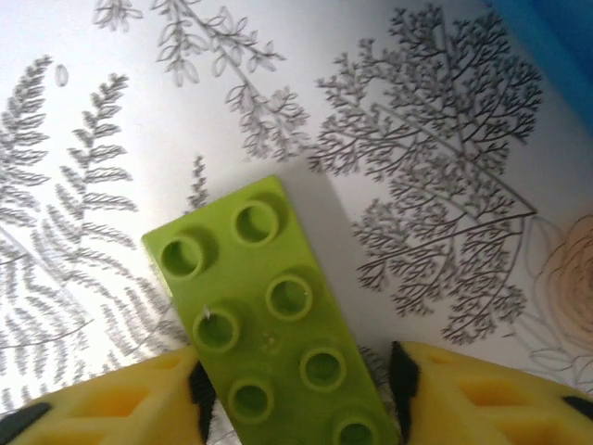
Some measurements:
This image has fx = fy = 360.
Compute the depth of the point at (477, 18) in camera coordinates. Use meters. About 0.089 m.
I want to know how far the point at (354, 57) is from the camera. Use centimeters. Somewhere near 9.0 cm.
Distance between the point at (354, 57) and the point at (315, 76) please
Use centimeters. The distance is about 1.1 cm.
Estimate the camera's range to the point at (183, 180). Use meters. Roughly 0.093 m from the viewpoint.
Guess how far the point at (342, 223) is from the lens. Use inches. Estimated at 3.7 in.
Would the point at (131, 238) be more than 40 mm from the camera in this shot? Yes
